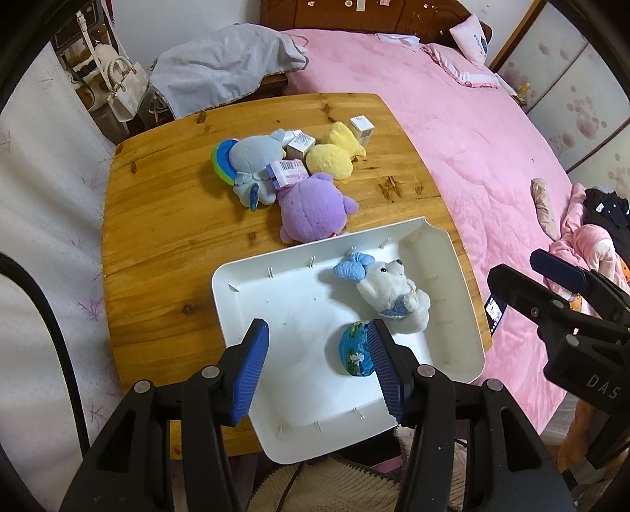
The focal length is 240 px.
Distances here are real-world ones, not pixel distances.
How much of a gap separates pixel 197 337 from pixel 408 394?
12.64 inches

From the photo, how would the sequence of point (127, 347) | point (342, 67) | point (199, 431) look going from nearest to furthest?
point (199, 431) → point (127, 347) → point (342, 67)

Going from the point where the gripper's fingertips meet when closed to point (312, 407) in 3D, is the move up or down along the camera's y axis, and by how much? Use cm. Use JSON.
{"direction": "down", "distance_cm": 16.4}

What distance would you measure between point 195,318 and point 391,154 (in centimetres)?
46.0

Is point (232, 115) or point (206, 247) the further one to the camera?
point (232, 115)

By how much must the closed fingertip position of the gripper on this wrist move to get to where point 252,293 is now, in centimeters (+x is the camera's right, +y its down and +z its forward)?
(-8.6, 0.8, 18.9)

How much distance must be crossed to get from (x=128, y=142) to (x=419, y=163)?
66.6cm

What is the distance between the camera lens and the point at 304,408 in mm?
286

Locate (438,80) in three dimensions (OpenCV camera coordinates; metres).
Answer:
(0.623, -0.919, 0.842)

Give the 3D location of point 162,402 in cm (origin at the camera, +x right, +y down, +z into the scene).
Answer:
(-5.3, 4.9, 6.0)

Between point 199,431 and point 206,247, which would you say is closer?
point 199,431

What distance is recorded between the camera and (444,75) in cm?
87.6

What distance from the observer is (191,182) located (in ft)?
1.24

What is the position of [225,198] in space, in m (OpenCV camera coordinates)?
(-0.151, -0.106, 0.371)

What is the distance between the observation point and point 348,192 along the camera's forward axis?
15.68 inches

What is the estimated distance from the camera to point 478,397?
0.06m

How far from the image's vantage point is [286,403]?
0.28 meters

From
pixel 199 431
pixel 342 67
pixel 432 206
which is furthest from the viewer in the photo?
pixel 342 67

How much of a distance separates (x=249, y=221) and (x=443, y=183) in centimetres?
57.5

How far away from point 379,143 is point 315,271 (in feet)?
0.99

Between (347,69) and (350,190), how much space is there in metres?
0.73

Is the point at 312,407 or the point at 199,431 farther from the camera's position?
the point at 312,407

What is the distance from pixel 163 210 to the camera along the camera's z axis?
359mm

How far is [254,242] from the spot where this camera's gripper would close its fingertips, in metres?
0.25

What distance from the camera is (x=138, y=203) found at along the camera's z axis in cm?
35.6

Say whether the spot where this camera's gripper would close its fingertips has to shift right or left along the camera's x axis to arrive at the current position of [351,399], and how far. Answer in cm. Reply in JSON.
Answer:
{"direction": "right", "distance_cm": 4.9}

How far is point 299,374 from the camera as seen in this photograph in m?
0.30
